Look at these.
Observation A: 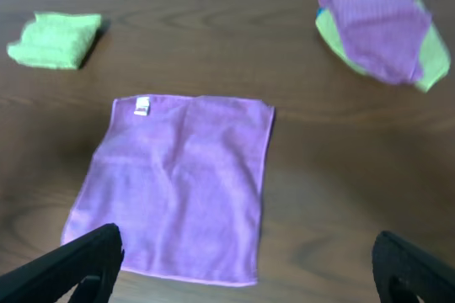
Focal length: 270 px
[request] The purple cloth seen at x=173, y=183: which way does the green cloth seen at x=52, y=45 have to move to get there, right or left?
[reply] Right.
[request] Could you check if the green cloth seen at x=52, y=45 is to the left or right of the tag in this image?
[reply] Left.
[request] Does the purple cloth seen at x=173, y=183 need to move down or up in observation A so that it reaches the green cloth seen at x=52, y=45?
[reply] Up.
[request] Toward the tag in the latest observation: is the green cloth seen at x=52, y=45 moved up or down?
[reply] Down.
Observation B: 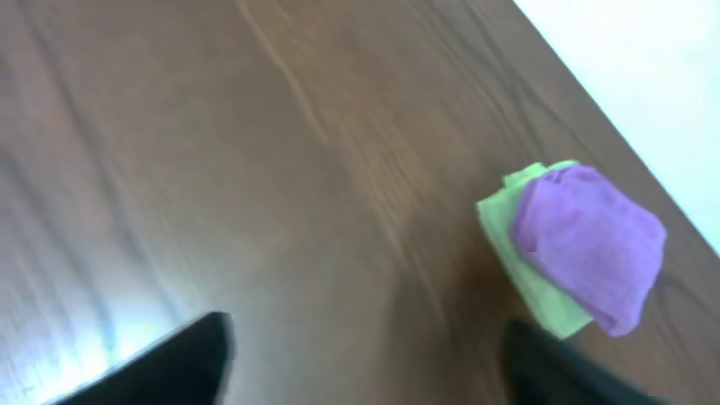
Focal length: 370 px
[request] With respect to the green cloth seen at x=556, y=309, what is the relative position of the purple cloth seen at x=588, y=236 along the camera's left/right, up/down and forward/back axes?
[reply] 2 cm right, then 7 cm up, then 3 cm back.
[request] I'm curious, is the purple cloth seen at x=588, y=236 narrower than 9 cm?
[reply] No.
